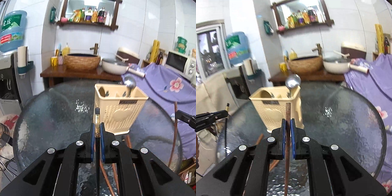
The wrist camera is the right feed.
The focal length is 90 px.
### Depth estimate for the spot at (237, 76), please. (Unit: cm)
About 86.4 centimetres.

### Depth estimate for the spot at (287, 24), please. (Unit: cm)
About 91.4 centimetres.

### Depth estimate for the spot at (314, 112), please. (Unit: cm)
About 39.9 centimetres.

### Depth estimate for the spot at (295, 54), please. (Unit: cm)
About 117.1 centimetres.

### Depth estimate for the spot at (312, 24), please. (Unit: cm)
About 83.0 centimetres.

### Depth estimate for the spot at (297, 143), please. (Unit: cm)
About 7.3 centimetres.

